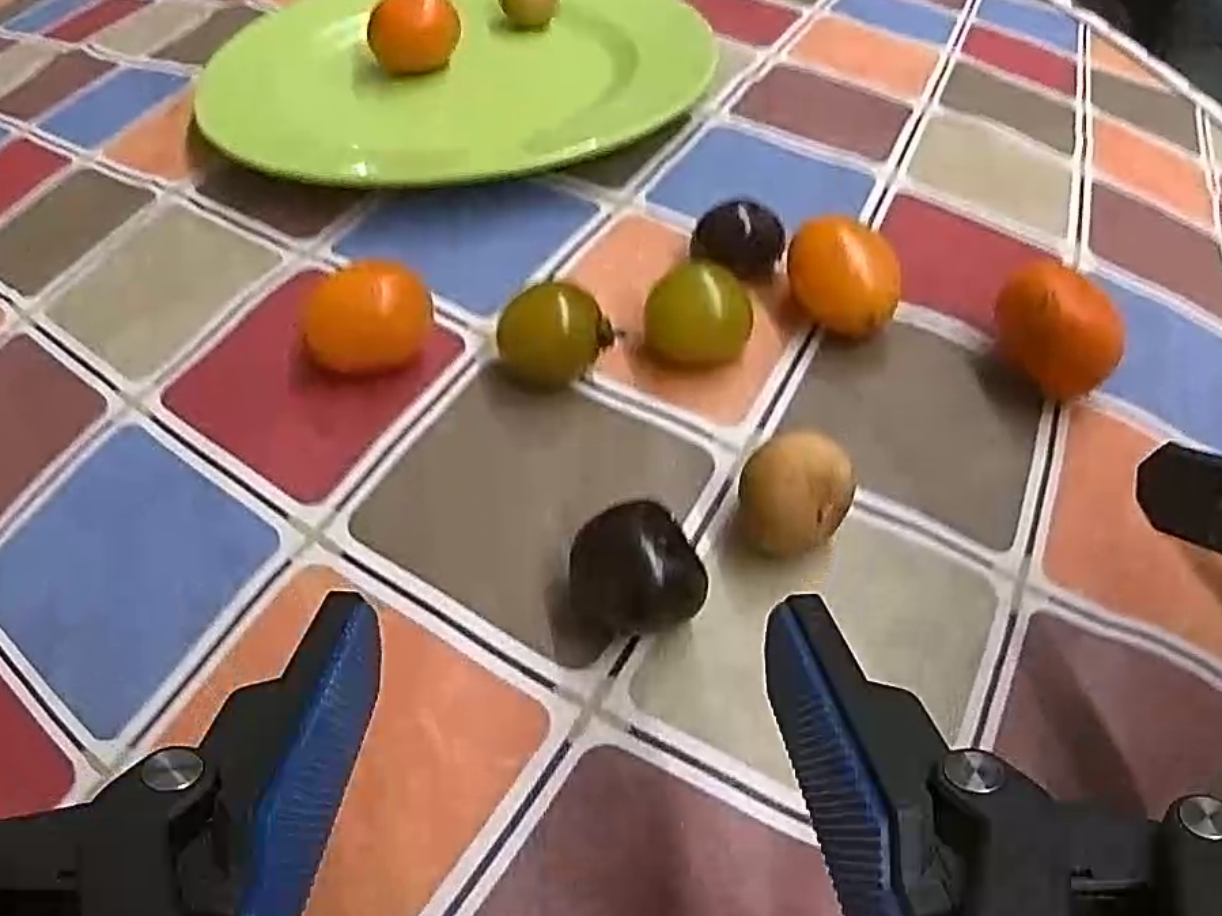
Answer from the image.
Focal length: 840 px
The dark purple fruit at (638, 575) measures 2.6 centimetres across.
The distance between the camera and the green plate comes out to 31.9 centimetres.
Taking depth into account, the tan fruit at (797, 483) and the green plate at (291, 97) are 26.4 centimetres apart.
